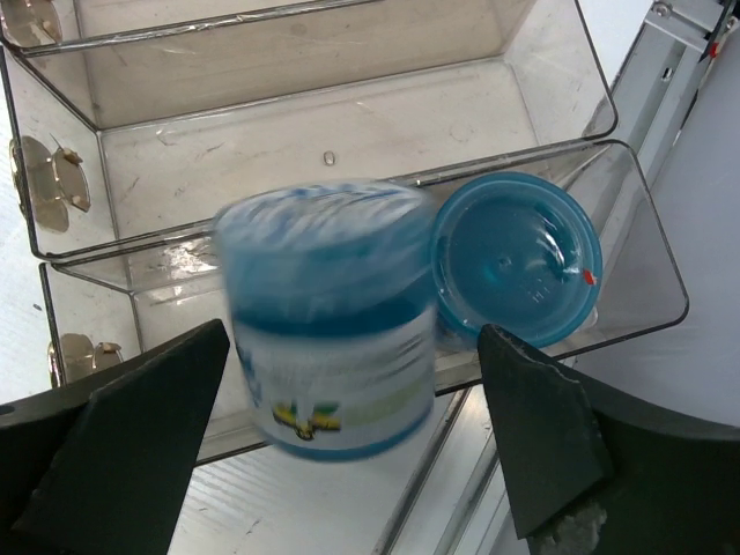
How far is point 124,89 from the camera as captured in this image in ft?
0.65

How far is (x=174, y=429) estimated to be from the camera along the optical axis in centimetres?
11.1

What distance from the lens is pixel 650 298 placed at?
179 mm

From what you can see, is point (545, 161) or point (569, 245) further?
point (545, 161)

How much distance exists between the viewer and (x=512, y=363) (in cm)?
11.5

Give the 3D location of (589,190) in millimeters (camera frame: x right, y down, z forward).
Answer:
(100, -43, 207)

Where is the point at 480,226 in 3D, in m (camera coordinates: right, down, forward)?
(0.040, -0.021, 0.164)

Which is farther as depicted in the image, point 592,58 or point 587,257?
point 592,58

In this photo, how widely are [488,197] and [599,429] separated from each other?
10.7 centimetres

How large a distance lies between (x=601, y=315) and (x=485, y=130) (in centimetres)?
11.4

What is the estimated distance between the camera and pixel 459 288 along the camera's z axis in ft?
0.52

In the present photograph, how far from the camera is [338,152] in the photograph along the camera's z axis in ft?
0.77

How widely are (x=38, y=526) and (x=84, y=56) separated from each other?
173mm

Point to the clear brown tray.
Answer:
(348, 59)

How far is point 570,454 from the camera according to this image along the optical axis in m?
0.08

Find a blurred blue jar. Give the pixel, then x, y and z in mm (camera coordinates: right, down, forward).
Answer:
[330, 318], at (-11, 9, 122)

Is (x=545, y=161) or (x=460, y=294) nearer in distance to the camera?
(x=460, y=294)

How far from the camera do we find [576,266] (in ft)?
0.53
